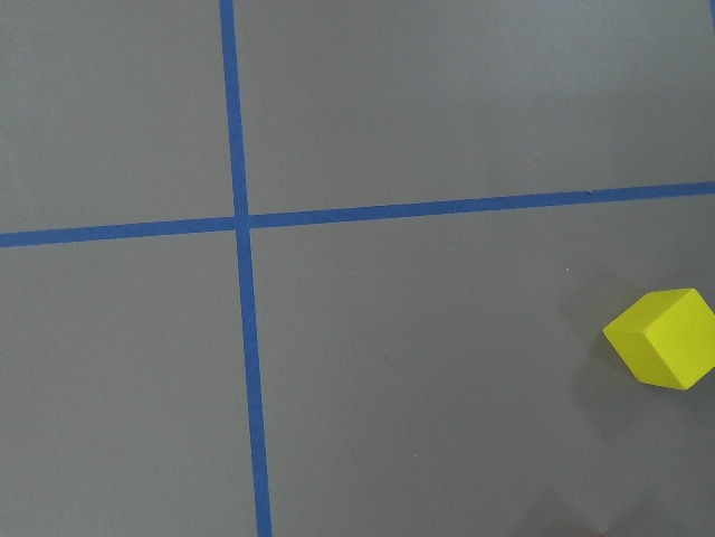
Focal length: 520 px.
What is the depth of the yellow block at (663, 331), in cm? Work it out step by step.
Actual size ≈ 7.0 cm
Edges: (639, 298), (699, 379)
Apparent size = √((699 - 639)² + (379 - 298)²) = 101 px
Distance = focal length × actual size / apparent size = 520 × 7.0 / 101 = 36.0 cm
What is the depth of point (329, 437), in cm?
37.0
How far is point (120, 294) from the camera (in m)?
0.37
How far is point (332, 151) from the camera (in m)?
0.39
